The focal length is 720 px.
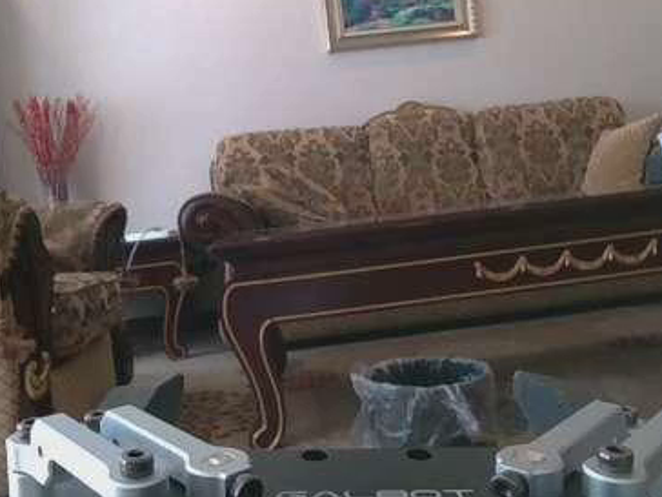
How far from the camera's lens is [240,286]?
169.2 cm

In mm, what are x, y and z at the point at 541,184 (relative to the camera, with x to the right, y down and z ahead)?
(998, -305, 3431)

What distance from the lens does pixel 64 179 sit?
3548 millimetres

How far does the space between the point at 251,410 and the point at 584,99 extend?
2465 mm

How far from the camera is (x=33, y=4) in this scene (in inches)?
143.21

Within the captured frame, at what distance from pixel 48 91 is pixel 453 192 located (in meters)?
2.139

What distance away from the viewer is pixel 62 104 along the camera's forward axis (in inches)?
144.46

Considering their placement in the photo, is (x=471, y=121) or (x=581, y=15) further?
(x=581, y=15)

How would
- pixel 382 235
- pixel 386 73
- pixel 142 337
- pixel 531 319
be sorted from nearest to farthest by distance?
pixel 382 235 → pixel 531 319 → pixel 142 337 → pixel 386 73

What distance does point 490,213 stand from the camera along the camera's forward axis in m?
1.658

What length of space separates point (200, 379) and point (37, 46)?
84.71 inches

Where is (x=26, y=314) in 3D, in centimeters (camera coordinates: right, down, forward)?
(-65.2, 14.0, 152.2)

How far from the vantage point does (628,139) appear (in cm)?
320.4

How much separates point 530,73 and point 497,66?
183 mm

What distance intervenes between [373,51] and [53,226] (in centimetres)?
214.5

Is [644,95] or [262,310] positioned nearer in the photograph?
[262,310]

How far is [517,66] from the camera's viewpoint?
3846mm

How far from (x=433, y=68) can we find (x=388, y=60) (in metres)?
0.247

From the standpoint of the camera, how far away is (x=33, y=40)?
11.964 feet

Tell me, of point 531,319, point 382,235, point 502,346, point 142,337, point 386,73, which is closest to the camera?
point 382,235

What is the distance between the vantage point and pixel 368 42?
12.375 ft

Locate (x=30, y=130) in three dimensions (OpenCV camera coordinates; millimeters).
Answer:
(-1467, -577, 3438)

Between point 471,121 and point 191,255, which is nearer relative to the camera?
point 191,255
